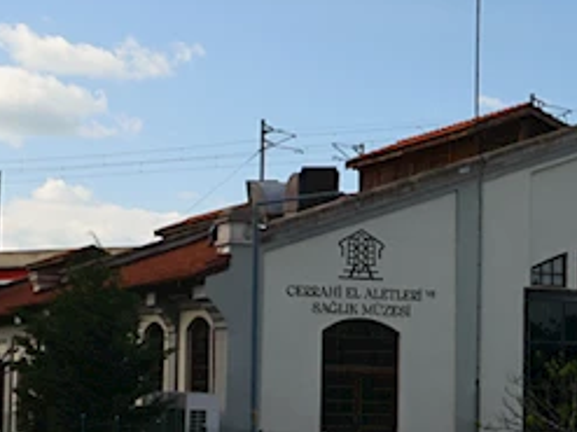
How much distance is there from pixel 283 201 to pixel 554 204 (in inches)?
288

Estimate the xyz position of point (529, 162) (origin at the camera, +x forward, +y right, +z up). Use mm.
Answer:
(40261, 6395, 1407)

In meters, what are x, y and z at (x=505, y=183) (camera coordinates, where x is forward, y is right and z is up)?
(39.95, 5.74, 0.84)

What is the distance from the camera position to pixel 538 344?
39330 mm

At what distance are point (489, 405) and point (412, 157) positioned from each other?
9.89 meters

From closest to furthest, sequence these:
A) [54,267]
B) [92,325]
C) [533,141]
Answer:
[92,325], [533,141], [54,267]

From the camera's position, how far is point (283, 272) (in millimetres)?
36924

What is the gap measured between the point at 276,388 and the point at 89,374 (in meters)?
4.73

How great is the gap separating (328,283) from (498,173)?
5833mm

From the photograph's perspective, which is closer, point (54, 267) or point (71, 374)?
point (71, 374)

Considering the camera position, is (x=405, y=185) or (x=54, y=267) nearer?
(x=405, y=185)

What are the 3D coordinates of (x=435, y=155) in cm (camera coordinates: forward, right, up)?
(4471, 435, 178)

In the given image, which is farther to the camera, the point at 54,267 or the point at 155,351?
the point at 54,267

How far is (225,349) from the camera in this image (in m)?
36.0

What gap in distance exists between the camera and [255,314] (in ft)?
118

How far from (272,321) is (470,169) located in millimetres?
7003

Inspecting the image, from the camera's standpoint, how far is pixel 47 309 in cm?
3524

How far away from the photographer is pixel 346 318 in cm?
3748

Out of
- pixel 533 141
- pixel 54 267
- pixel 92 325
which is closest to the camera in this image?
pixel 92 325

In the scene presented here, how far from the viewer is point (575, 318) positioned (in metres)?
40.1

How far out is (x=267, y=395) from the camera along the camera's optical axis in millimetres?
36271

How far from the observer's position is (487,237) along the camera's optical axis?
3925 cm

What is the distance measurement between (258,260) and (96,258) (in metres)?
6.80
